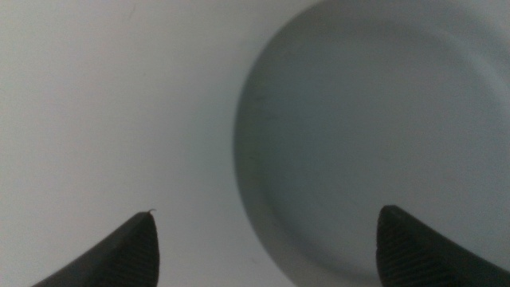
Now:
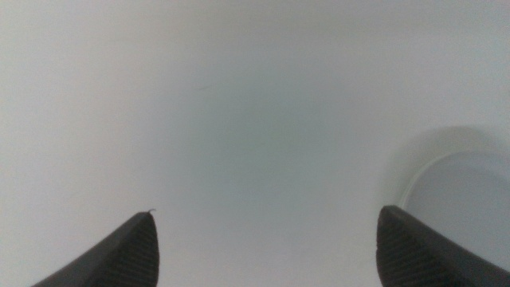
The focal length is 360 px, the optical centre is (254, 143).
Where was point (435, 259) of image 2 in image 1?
on the gripper
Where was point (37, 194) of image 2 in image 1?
hidden
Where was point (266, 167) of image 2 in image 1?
hidden
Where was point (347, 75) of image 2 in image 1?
out of view
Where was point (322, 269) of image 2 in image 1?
out of view
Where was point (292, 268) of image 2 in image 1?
out of view
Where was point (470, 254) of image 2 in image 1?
on the gripper
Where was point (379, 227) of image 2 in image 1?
on the gripper
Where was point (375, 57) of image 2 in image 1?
out of view
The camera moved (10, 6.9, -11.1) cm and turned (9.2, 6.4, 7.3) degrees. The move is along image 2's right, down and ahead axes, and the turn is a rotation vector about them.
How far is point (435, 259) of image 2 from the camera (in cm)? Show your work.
Match in image 1: it moves with the camera, so can't triangulate
Depth by eye ≈ 8.4 cm
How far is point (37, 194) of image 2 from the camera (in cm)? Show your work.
Match in image 1: hidden, so can't triangulate
Depth by eye ≈ 29.7 cm
